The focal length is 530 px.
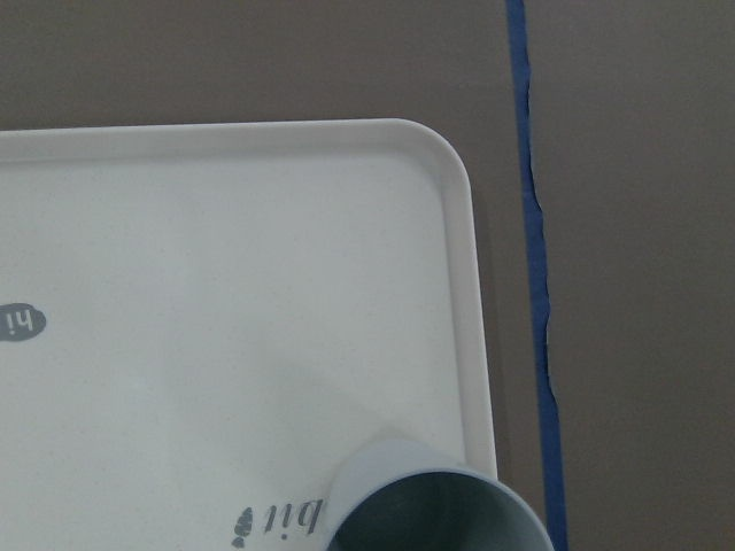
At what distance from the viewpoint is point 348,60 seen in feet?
0.843

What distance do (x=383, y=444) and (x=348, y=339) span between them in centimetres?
5.0

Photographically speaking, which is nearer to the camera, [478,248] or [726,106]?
[478,248]

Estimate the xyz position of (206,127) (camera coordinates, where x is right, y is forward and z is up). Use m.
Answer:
(-0.072, 0.238, 0.067)

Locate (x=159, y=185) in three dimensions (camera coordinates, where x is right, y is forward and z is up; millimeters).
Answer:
(-94, 240, 42)

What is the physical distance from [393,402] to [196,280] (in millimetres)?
105

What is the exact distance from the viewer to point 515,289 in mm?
258

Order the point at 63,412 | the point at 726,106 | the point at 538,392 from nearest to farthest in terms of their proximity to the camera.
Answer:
the point at 63,412, the point at 538,392, the point at 726,106

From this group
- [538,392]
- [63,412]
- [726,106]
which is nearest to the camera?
[63,412]

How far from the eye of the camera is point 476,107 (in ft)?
0.863

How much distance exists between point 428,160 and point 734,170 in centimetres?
16.4

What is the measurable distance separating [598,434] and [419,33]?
214 mm

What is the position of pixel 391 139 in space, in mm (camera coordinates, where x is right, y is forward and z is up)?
(11, 251, 65)

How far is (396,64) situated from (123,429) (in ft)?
0.687

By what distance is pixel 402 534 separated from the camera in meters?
0.241

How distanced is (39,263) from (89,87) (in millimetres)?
82

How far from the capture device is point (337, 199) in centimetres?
24.9

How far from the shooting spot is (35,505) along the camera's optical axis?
0.732 ft

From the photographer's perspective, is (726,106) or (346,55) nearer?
(346,55)

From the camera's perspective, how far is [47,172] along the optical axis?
0.234 metres

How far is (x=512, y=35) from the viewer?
0.269 metres

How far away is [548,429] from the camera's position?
10.05 inches
